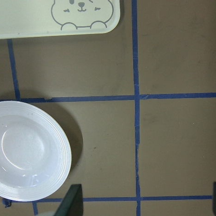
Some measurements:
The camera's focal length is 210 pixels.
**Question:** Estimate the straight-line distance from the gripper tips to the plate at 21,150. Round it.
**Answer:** 0.39m

